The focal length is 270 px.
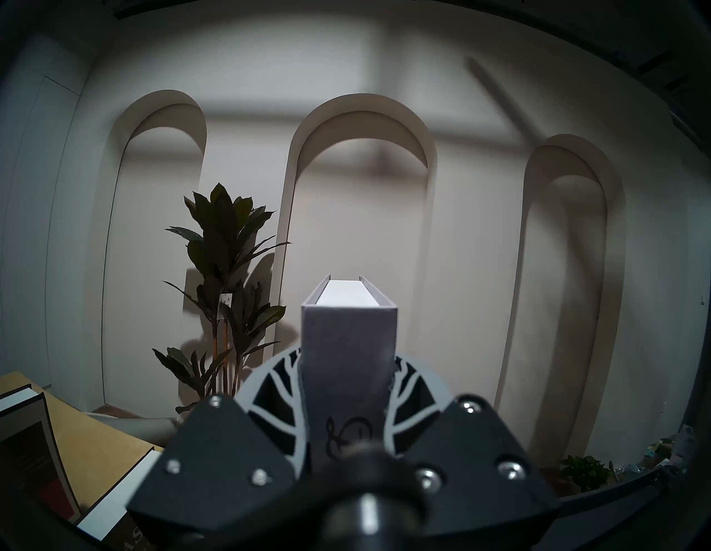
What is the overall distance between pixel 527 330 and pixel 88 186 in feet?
9.62

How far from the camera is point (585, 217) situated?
60.70 inches

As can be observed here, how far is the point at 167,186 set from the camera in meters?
1.61

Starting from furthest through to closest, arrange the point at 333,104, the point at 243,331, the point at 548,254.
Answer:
the point at 548,254 → the point at 333,104 → the point at 243,331

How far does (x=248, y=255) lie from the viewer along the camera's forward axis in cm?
126.4

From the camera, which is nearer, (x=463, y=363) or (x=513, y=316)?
(x=463, y=363)

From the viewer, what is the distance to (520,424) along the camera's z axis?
5.146 feet

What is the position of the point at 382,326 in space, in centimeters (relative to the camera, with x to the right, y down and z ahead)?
(1.3, 2.1, 10.5)

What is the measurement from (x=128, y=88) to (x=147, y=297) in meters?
1.40

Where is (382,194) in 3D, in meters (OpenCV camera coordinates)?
(0.204, -0.469, 1.582)

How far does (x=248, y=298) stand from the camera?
1.38 m

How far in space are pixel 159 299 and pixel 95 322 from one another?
0.57 metres

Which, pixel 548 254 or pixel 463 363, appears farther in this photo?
pixel 548 254

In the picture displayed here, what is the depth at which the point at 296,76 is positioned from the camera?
55.13 inches

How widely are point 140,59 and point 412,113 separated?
6.094ft

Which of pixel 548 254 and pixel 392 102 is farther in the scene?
pixel 548 254

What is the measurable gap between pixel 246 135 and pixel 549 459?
2.86m

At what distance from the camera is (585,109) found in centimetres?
134.7

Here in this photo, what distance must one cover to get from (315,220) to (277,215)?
0.867ft

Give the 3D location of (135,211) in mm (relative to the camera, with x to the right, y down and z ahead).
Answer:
(-1409, -413, 1620)

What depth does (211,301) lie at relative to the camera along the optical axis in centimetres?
121.8

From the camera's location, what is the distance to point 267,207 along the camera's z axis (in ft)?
4.62

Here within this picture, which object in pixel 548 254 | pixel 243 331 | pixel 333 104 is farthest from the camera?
pixel 548 254
